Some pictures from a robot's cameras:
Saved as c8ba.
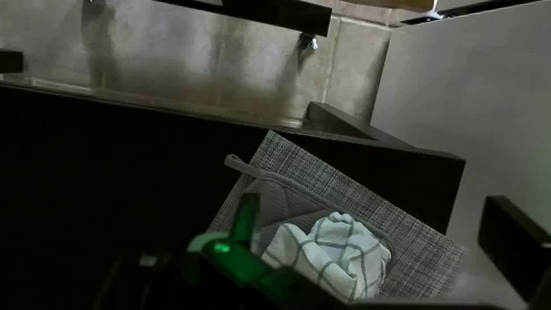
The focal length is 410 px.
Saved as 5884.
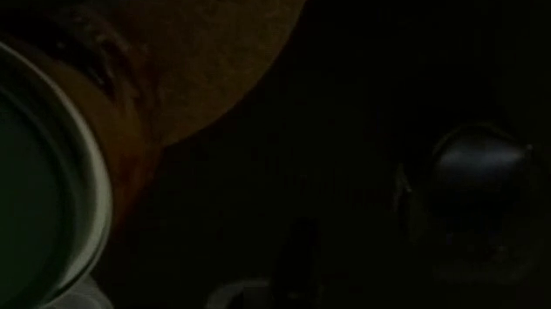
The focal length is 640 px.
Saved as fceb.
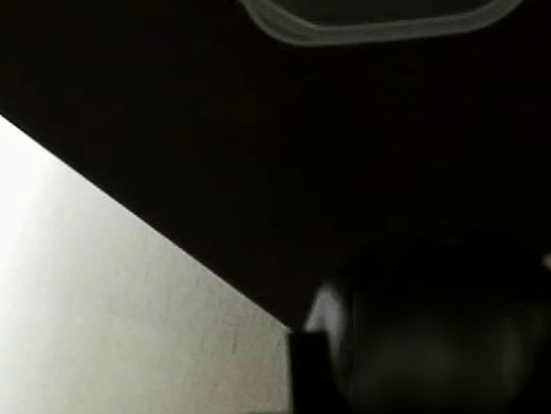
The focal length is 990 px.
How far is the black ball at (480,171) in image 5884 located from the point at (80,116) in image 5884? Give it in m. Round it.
0.11 m.

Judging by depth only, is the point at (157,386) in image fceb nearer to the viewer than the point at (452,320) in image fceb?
No.

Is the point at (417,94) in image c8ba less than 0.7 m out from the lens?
No.

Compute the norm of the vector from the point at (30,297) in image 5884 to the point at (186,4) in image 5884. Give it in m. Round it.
0.10 m.

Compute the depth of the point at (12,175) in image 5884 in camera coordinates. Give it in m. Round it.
0.16 m.

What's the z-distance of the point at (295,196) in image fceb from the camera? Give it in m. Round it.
0.37 m.

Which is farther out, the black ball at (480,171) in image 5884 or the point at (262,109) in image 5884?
The point at (262,109) in image 5884.

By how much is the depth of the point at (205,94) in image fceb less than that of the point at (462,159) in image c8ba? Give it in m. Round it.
0.16 m.

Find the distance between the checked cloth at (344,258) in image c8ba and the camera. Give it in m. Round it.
0.41 m.

